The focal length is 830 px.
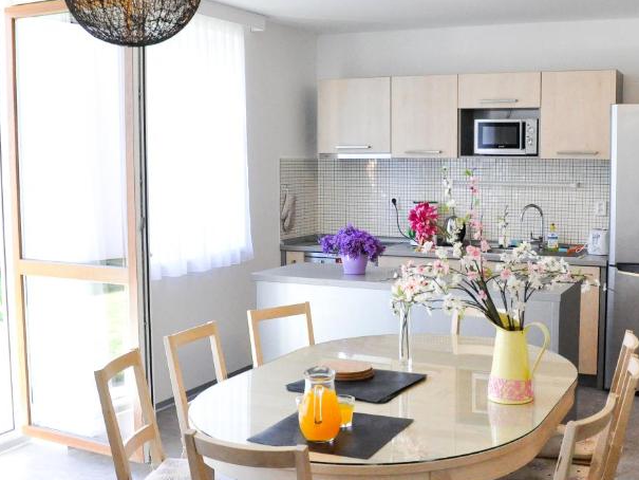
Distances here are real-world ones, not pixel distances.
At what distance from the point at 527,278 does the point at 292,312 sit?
1391 mm

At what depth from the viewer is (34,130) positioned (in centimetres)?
446

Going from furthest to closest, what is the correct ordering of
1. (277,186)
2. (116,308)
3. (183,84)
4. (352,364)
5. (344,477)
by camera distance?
(277,186) > (183,84) > (116,308) > (352,364) > (344,477)

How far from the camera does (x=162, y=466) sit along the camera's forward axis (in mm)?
3017

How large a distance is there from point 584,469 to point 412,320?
5.35 feet

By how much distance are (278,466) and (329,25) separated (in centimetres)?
483

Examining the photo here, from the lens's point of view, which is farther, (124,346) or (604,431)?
(124,346)

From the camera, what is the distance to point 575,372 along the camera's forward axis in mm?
2973

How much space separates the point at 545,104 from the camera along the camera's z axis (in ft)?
18.6

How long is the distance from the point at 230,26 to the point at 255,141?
84 centimetres

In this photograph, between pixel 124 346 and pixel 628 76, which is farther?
pixel 628 76

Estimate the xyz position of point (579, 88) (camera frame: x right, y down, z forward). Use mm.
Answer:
(1775, -1038, 5519)

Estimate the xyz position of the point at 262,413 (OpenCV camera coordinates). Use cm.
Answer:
(-17, 54, 260)

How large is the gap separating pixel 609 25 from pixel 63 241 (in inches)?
155

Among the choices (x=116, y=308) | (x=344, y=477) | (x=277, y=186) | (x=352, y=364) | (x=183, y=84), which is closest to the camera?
(x=344, y=477)

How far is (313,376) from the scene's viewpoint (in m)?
2.32

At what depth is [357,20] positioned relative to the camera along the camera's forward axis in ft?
19.8

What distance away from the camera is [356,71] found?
6691 millimetres

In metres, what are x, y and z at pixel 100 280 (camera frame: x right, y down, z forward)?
(-1.09, 0.20, 4.27)

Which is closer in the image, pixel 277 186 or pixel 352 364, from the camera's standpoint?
pixel 352 364

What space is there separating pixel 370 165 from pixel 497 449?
4596 mm

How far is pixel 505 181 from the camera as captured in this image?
621 centimetres

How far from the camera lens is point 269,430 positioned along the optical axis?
2.44 meters
